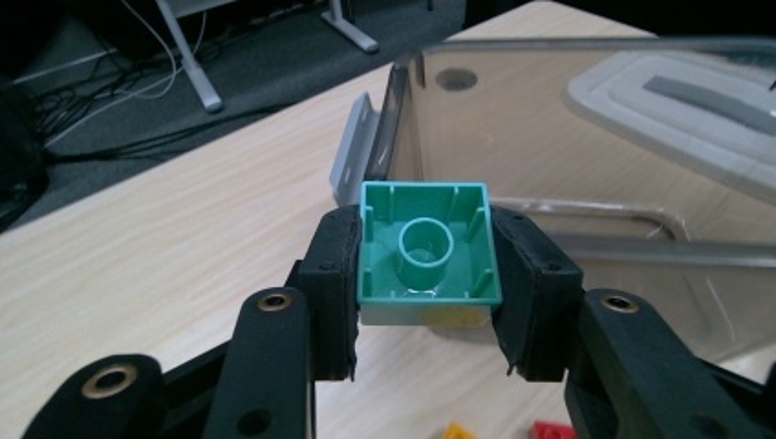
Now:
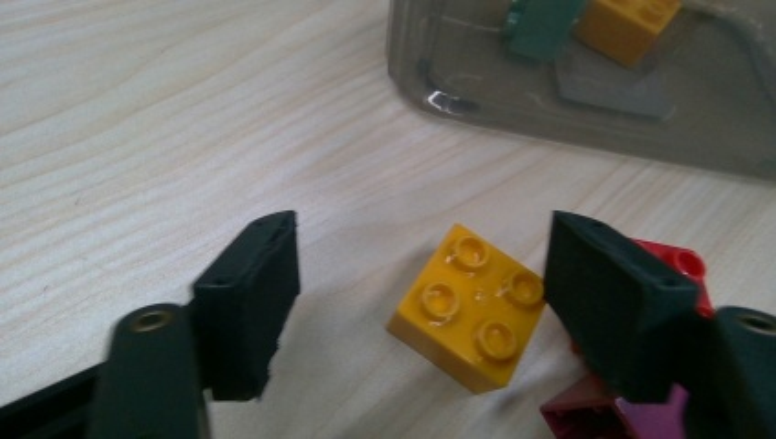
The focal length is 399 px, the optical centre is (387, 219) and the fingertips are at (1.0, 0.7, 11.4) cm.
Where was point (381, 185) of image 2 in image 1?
[416, 388]
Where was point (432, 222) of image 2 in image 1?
[445, 410]
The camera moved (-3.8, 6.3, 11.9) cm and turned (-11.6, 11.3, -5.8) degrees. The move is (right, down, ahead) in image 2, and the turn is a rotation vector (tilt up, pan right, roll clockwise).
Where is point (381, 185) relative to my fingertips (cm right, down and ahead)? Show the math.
Match in image 1: (416, 388)
Lens distortion: small
Without the rotation = (416, 388) rotated by (11.6, -11.3, 5.8) degrees = (325, 298)
Disparity in y = 298 - 185 = 113 px
Pixels from centre = 298 - 219 = 79 px
Depth = (focal length * move down - pixels from centre * move ahead) / disparity = (399 * 6.3 - 79 * 11.9) / 113 = (2513.7 - 940.1) / 113 = 1573.6 / 113 = 13.9 cm
Right of the camera = (x - centre x) * depth / focal length = (381 - 387) * 13.9 / 399 = -0.2 cm
Down from the camera = (y - centre y) * depth / focal length = (185 - 219) * 13.9 / 399 = -1.2 cm
Offset = (right, down, depth) - fingertips = (-0.2, -1.2, 13.9) - (1.0, 0.7, 11.4) = (-1.2, -1.9, 2.5) cm
Between the fingers? no
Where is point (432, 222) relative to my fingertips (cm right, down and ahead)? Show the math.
Match in image 1: (445, 410)
Lens distortion: small
Without the rotation = (445, 410) rotated by (11.6, -11.3, 5.8) degrees = (350, 318)
Disparity in y = 318 - 222 = 96 px
Pixels from centre = 318 - 219 = 99 px
Depth = (focal length * move down - pixels from centre * move ahead) / disparity = (399 * 6.3 - 99 * 11.9) / 96 = (2513.7 - 1178.1) / 96 = 1335.6 / 96 = 13.9 cm
Right of the camera = (x - centre x) * depth / focal length = (432 - 387) * 13.9 / 399 = 1.6 cm
Down from the camera = (y - centre y) * depth / focal length = (222 - 219) * 13.9 / 399 = 0.1 cm
Offset = (right, down, depth) - fingertips = (1.6, 0.1, 13.9) - (1.0, 0.7, 11.4) = (0.6, -0.6, 2.5) cm
Between the fingers? no
